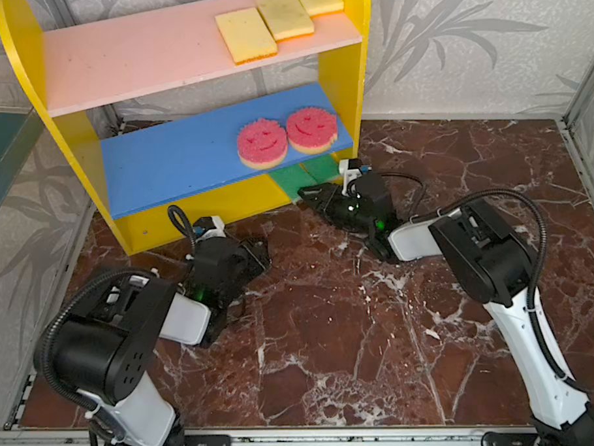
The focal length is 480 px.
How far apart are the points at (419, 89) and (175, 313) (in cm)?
84.0
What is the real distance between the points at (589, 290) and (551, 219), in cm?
16.6
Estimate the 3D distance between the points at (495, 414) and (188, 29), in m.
0.821
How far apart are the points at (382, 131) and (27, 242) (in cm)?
81.1
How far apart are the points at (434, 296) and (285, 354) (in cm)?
30.5
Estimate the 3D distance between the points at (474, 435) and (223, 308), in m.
0.465
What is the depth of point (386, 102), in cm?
124.5
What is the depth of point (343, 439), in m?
0.784
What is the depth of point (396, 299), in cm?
92.9
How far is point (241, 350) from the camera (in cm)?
87.0
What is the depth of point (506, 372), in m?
0.845
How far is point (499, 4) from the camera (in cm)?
104.7
